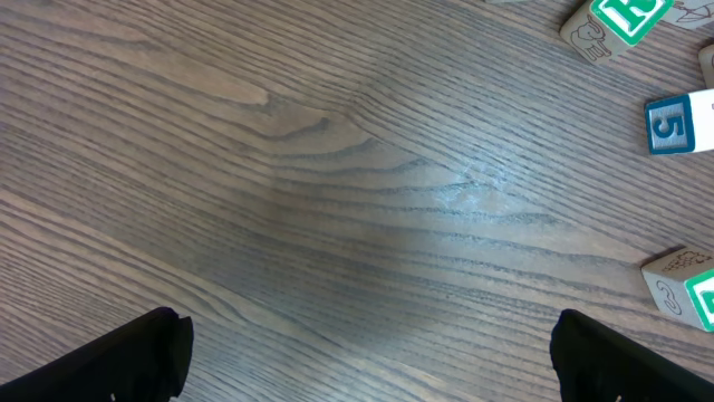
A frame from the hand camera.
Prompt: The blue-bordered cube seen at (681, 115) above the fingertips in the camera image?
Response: Yes.

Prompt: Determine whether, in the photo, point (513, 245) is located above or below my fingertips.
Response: Above.

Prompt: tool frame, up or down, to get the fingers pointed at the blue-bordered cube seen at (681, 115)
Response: Up.

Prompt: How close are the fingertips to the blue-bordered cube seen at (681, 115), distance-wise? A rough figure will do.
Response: About 20 cm.

